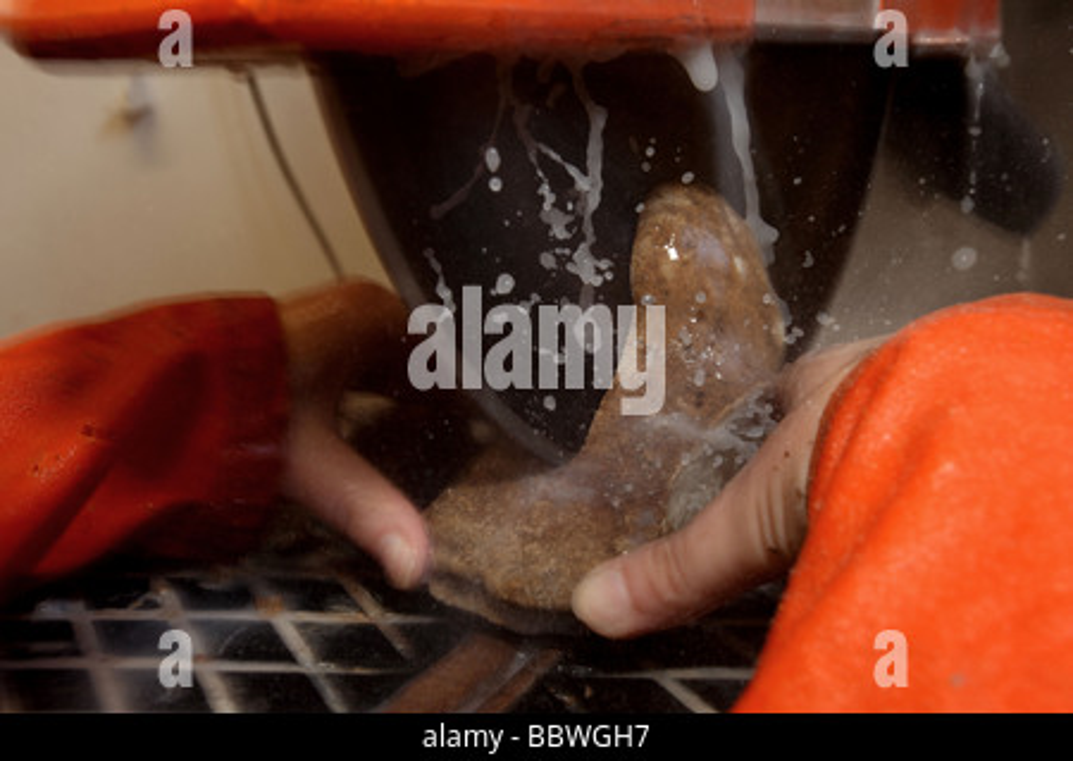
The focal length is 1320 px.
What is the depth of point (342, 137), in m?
0.45
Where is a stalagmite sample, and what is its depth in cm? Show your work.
Location: (623, 454)
Opposite edges: (485, 616), (757, 249)
Size in the image = √((757 − 485)² + (616 − 249)²) = 457 px
Actual size ≈ 16.0 cm
Distance = focal length × actual size / size in the image = 1320 × 16.0 / 457 = 46.2 cm
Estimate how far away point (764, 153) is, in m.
0.48
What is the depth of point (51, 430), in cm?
43.5
